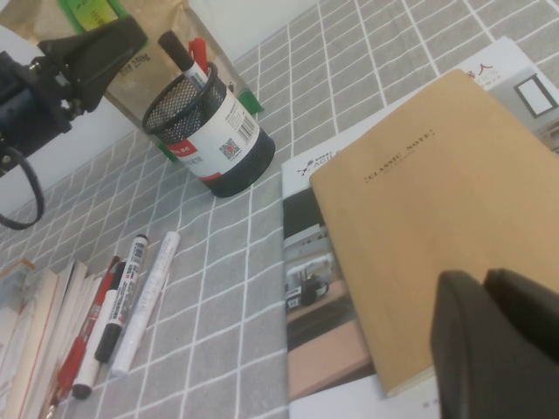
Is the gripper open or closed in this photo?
The gripper appears open, with its two sides held well apart.
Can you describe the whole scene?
A wrist or hand-held camera looks at an angle across a grey wood-grain surface. A plain brown sheet rests on a flat item printed with grey and tan imagery, while a black mesh cup with a white label stands farther back. Several pens or markers lie on the left, and dark gripper parts intrude at the left edge and the lower right.
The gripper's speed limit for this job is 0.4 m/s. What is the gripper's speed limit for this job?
0.4 m/s
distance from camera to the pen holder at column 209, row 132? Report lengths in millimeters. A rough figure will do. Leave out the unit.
471
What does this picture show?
It shows a tilted view of a grey wood-grain surface with a dark mesh cup, some pens and a brown cardboard-like sheet lying on printed material, with dark gripper parts at the edges.
